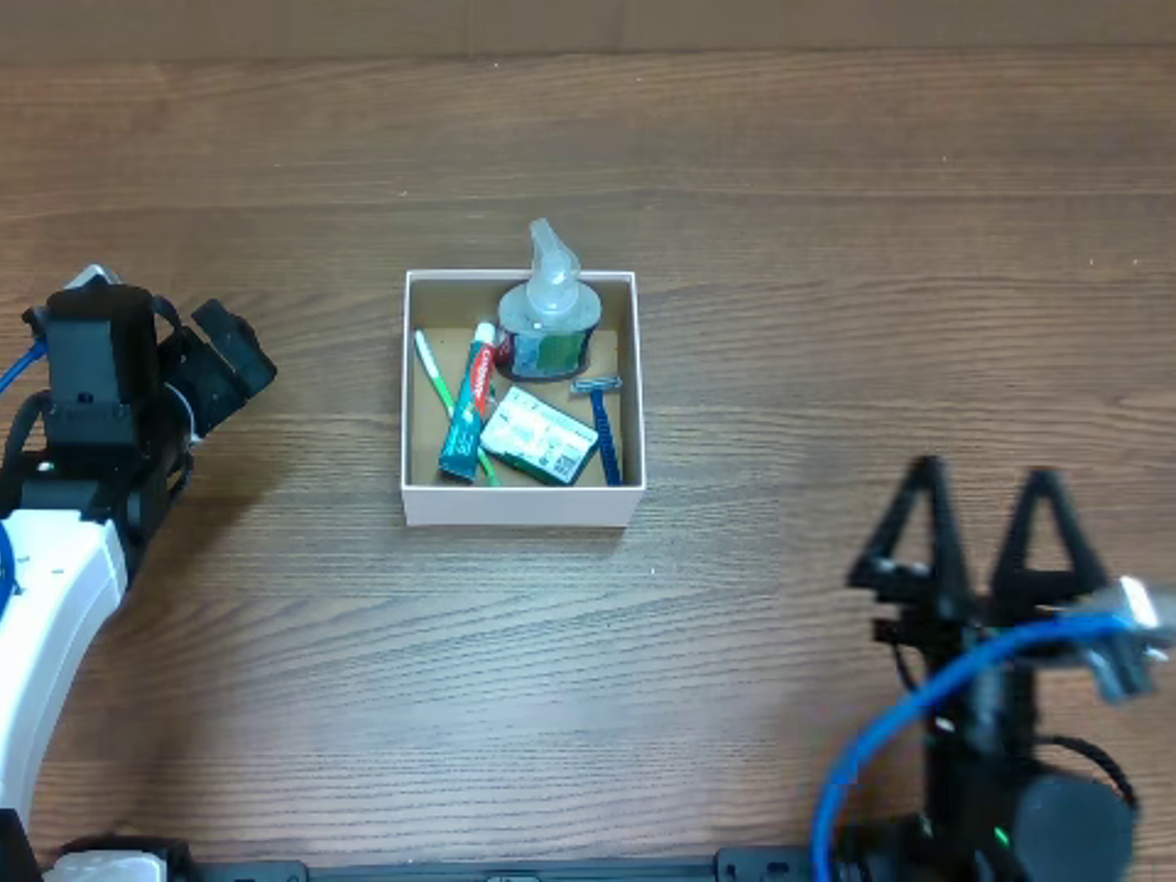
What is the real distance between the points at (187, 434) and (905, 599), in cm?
43.8
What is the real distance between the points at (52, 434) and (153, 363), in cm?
6.9
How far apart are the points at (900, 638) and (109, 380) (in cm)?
44.9
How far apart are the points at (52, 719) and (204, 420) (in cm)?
28.4
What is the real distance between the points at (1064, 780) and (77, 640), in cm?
46.3
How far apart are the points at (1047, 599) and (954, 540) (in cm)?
10.8
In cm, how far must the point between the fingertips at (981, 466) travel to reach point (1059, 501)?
5.3
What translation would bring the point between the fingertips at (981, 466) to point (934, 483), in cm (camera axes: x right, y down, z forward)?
-4.1, 0.8, -3.6
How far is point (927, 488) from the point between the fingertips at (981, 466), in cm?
5.6
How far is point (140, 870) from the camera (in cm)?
64.6
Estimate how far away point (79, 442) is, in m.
0.626
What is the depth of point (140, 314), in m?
0.630
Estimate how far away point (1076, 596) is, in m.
0.618
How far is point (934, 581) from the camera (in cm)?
56.0
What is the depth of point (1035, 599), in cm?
64.0
